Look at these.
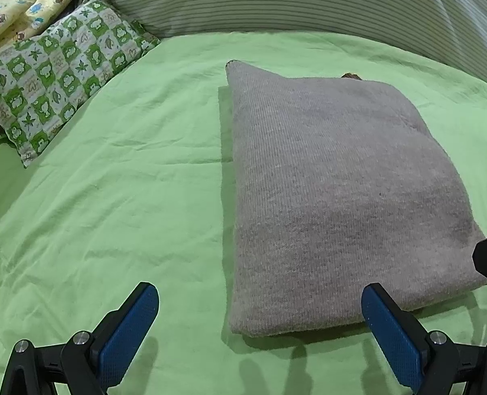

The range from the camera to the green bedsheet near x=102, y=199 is 0.243 m.
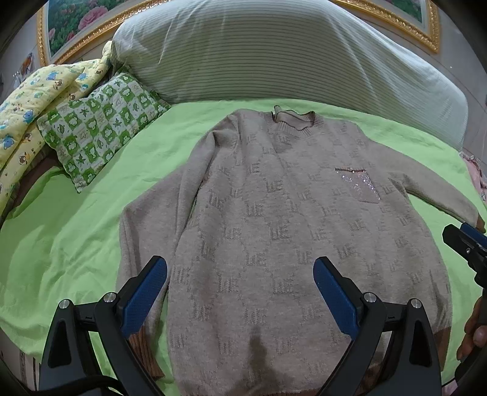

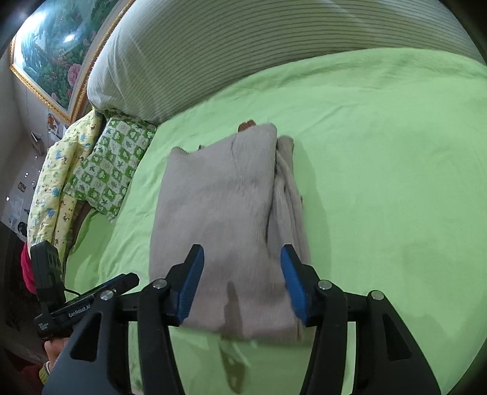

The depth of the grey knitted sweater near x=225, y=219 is 0.189 m.
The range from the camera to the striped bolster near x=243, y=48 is 0.282 m.
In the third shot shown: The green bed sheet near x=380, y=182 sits 0.178 m from the camera.
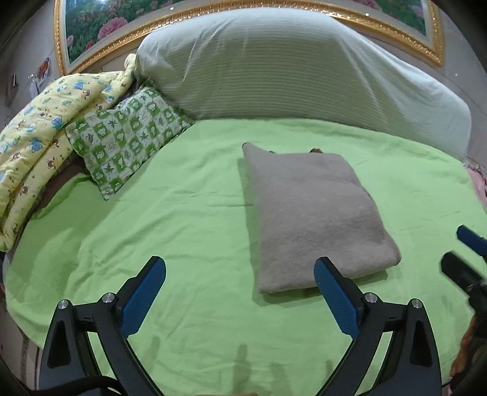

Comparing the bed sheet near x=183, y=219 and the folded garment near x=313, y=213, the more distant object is the bed sheet.
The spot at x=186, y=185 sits 0.383 m from the camera.
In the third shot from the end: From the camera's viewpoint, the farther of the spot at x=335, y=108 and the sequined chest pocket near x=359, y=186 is the spot at x=335, y=108.
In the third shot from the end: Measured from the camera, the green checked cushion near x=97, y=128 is 0.326 m away.
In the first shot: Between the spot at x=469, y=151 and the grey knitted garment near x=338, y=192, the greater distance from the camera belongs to the spot at x=469, y=151.
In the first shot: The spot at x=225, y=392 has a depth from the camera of 0.139 m.
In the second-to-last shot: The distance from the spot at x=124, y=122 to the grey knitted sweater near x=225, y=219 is 0.558 m.
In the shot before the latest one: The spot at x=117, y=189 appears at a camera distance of 0.512 m.
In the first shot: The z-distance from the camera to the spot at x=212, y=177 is 0.249 m.
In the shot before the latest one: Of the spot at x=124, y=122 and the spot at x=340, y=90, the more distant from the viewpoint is the spot at x=124, y=122.
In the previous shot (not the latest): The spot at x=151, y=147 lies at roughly 0.498 m from the camera.
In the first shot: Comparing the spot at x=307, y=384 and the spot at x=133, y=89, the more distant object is the spot at x=133, y=89.
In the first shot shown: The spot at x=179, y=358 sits 0.154 m from the camera.
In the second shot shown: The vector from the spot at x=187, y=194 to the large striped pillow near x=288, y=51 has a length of 0.411 m.
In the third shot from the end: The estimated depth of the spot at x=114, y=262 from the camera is 0.210 m.
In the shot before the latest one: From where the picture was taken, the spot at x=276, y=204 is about 0.184 m away.
